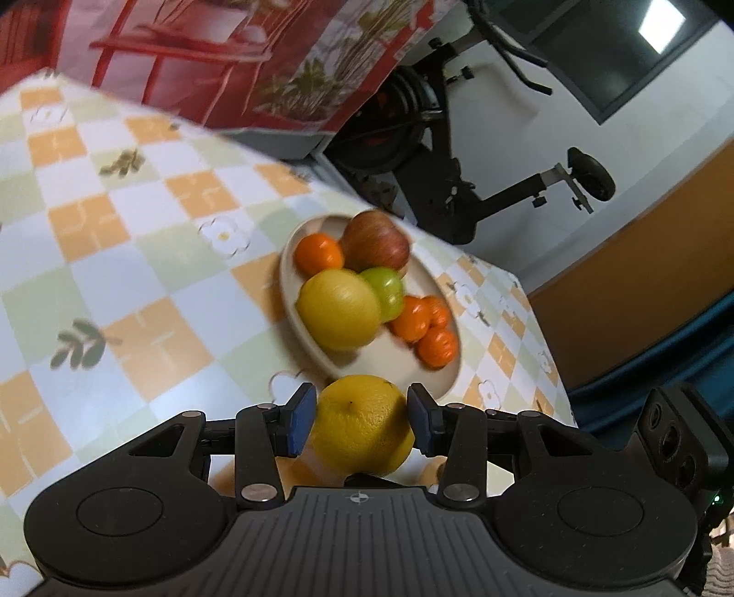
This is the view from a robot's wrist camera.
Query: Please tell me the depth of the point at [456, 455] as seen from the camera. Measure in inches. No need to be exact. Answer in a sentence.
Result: It's 3 inches away.
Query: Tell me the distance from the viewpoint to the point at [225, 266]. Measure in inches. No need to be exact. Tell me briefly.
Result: Approximately 10 inches.
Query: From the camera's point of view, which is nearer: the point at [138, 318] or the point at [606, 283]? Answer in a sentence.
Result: The point at [138, 318] is closest.
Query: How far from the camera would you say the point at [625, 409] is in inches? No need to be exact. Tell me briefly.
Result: Roughly 27 inches from the viewpoint.
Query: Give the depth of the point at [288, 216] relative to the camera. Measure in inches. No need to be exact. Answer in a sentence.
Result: Its depth is about 13 inches.
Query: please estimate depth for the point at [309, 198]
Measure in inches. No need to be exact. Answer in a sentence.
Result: It's roughly 14 inches from the lens.
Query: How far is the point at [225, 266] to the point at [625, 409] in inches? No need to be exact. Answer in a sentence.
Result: I get 38 inches.
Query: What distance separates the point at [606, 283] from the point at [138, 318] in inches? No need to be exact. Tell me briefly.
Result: Just about 37 inches.
